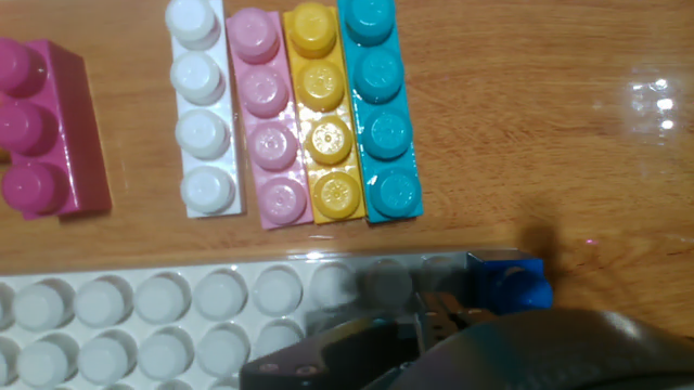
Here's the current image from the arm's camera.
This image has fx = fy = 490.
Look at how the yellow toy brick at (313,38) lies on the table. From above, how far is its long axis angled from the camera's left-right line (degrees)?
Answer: 82 deg
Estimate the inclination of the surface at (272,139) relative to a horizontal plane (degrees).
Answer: 5 deg
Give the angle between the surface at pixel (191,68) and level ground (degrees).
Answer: 3 deg
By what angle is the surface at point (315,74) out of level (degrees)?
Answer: 6 deg
